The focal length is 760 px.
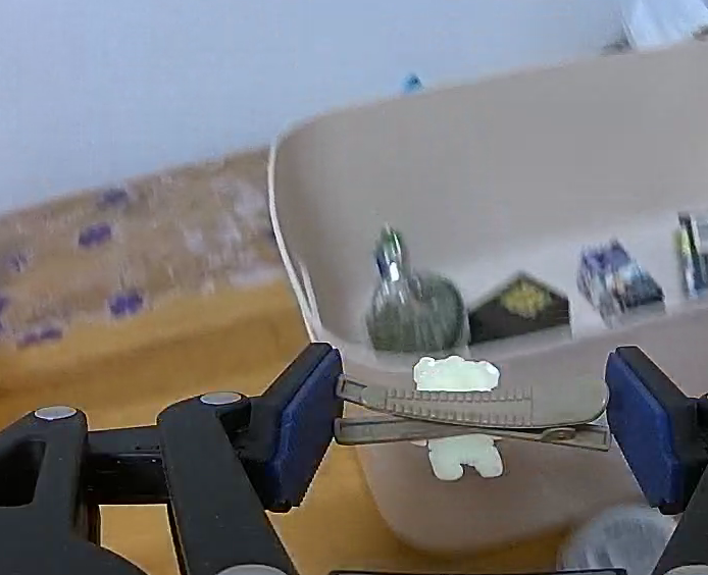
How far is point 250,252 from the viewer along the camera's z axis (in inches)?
19.71

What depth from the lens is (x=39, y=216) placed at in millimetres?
588

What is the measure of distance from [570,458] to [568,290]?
0.174 m

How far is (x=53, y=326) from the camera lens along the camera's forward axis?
0.461 meters

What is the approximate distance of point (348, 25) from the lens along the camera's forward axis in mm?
600

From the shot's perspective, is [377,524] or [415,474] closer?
[415,474]

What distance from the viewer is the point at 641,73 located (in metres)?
0.386

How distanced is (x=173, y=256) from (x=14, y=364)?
0.135m

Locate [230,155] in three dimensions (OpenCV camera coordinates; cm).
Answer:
(-10.6, -10.9, 63.0)

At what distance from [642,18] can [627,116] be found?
17.2cm

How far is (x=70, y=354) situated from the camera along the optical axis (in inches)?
17.21

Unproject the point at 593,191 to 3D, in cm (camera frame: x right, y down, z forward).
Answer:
(13.7, -5.4, 41.8)

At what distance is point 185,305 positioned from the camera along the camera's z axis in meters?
0.462

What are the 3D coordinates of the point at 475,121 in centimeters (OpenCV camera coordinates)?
(6.3, -8.6, 38.5)

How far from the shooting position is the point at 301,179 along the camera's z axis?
14.39 inches

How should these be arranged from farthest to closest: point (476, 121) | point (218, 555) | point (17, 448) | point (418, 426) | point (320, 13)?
point (320, 13) > point (476, 121) > point (418, 426) > point (17, 448) > point (218, 555)

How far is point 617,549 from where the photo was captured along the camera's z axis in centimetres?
25.4

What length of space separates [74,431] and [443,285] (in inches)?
11.47

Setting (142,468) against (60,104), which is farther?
(60,104)

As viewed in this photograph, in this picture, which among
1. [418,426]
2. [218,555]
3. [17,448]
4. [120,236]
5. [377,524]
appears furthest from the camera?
[120,236]
